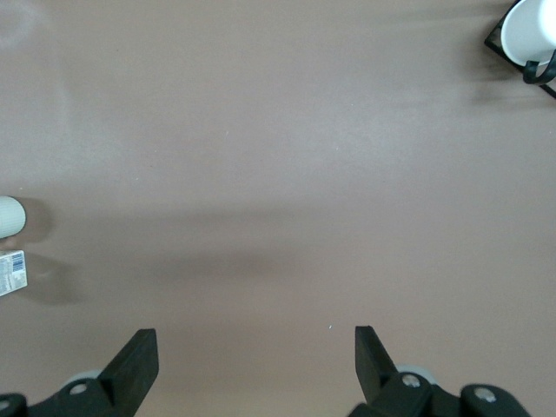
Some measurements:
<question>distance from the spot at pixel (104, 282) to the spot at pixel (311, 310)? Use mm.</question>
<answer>395</answer>
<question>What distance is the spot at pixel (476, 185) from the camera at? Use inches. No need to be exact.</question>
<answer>22</answer>
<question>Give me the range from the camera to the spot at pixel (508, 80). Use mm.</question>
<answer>539</answer>
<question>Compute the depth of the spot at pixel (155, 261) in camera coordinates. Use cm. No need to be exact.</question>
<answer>62</answer>
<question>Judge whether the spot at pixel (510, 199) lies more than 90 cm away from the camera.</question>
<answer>no</answer>
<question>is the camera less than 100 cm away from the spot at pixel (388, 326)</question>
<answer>yes</answer>
